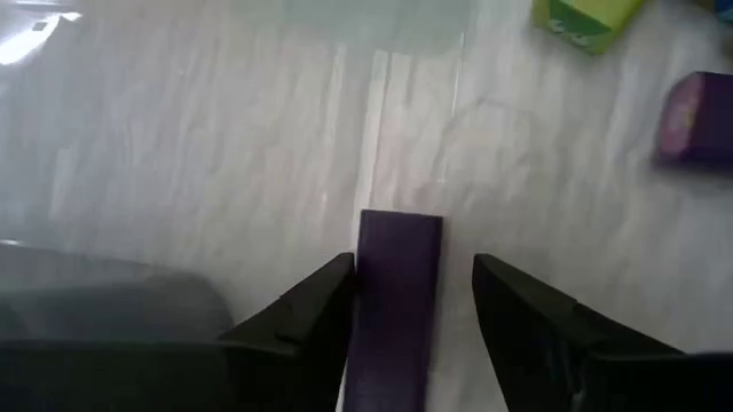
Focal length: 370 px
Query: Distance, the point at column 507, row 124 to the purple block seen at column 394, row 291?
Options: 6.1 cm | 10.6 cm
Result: 6.1 cm
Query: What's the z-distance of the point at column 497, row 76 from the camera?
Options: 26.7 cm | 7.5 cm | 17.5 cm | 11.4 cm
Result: 11.4 cm
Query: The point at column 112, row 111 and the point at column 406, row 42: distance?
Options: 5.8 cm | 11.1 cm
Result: 11.1 cm
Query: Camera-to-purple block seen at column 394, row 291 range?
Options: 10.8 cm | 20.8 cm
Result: 10.8 cm
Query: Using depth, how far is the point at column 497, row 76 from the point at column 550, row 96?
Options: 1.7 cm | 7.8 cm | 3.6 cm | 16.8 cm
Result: 1.7 cm
